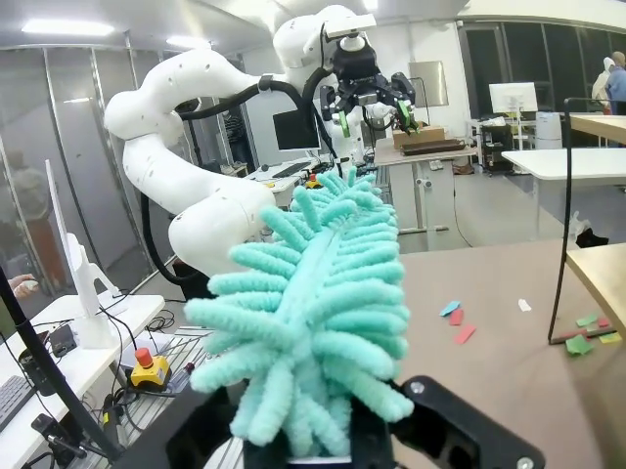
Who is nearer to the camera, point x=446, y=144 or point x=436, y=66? point x=446, y=144
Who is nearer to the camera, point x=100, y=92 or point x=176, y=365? point x=176, y=365
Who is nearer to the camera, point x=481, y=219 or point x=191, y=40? point x=481, y=219
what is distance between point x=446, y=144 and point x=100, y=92 roughly 11.1 ft
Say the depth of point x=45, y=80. roughly 7.6 ft
